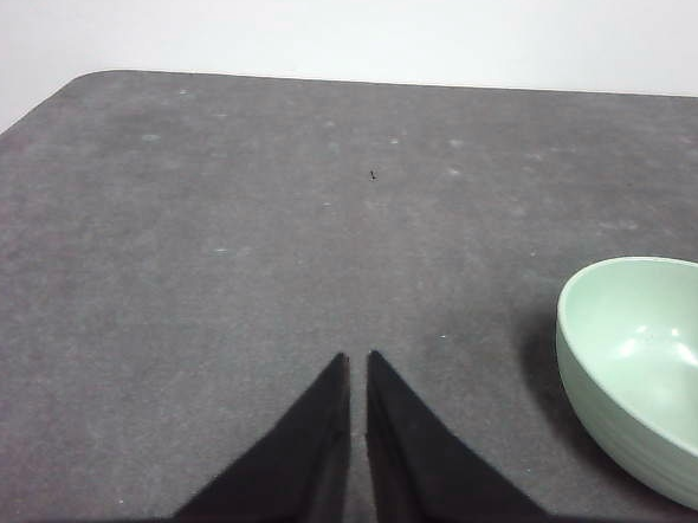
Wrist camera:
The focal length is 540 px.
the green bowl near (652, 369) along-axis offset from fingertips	13.9 cm
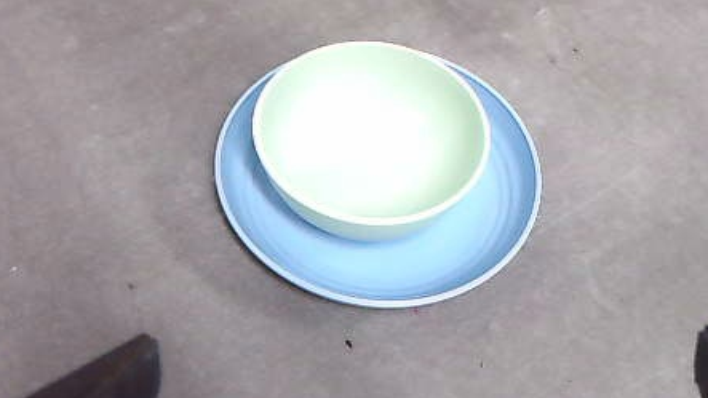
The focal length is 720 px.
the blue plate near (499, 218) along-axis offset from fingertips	31.0 cm
